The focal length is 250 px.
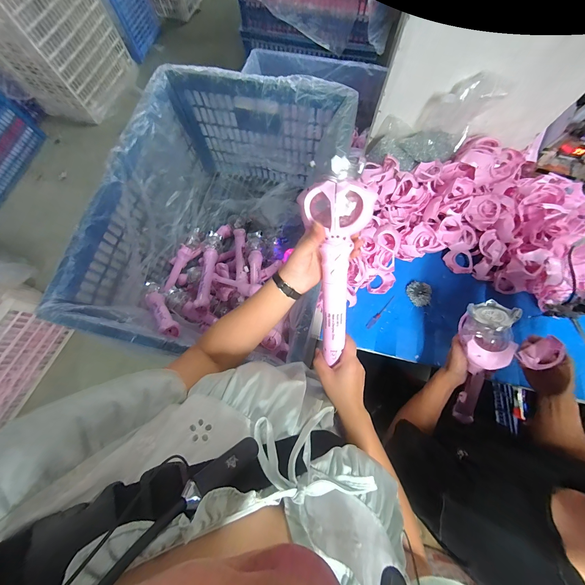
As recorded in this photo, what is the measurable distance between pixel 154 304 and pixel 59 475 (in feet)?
2.07

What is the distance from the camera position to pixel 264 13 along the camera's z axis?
1367 mm

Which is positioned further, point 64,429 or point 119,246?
point 119,246

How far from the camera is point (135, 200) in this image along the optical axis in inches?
30.19

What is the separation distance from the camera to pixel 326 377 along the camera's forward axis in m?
0.41

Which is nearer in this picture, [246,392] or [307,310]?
[246,392]

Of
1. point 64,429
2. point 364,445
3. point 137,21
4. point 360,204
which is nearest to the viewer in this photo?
point 64,429

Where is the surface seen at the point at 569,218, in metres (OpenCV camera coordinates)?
(0.679, -0.181, 0.614)

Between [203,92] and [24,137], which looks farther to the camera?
[24,137]

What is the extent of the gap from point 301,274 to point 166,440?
10.09 inches

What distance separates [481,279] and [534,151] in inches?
15.92

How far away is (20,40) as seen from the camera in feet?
4.53

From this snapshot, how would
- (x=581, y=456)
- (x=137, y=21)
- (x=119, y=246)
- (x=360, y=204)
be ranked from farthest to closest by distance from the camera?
(x=137, y=21) → (x=119, y=246) → (x=581, y=456) → (x=360, y=204)

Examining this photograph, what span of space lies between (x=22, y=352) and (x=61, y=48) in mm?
1737

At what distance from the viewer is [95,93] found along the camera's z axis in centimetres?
170.5

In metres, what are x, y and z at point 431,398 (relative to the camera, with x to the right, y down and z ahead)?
(0.312, 0.238, 0.564)

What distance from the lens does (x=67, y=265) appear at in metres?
0.61

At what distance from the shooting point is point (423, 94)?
0.63 meters

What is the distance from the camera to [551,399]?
1.728 ft

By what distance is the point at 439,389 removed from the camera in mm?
560

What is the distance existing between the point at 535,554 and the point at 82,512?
46.6 cm

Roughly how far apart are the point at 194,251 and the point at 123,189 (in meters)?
0.32

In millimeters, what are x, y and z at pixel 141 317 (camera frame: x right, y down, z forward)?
(-413, 69, 685)
